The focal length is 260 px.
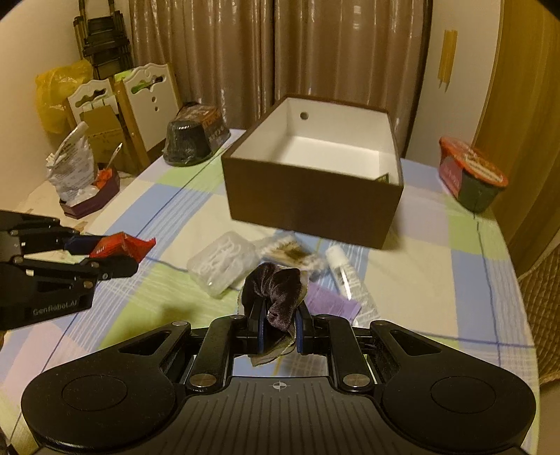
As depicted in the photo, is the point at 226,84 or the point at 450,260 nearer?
the point at 450,260

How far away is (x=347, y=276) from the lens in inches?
12.14

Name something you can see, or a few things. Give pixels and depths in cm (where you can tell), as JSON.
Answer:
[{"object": "red-lidded instant noodle bowl", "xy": [473, 179], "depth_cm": 37.9}, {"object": "dark velvet scrunchie", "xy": [277, 289], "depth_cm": 12.3}, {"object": "clear plastic case", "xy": [222, 264]}, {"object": "white tube", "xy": [345, 271], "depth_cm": 31.2}]

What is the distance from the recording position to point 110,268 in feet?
0.541

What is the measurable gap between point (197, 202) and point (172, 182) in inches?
3.93

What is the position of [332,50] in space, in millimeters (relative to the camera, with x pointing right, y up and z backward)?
(276, 1004, -1081)

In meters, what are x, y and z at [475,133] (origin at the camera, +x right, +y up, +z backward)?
(0.494, 0.276, -0.479)

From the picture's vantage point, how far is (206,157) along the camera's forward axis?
53.6 centimetres

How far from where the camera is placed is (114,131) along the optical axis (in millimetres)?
903

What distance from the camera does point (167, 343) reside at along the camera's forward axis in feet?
0.238

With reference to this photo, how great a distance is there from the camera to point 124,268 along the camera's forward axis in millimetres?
184

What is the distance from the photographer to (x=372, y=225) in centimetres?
33.6

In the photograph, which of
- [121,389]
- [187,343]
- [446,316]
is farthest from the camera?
[446,316]

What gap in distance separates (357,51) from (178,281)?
134.1cm

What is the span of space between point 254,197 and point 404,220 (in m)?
0.254

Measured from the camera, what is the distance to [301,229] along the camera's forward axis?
1.246ft

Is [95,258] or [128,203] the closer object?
[95,258]

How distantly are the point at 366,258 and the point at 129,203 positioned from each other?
43.4 cm
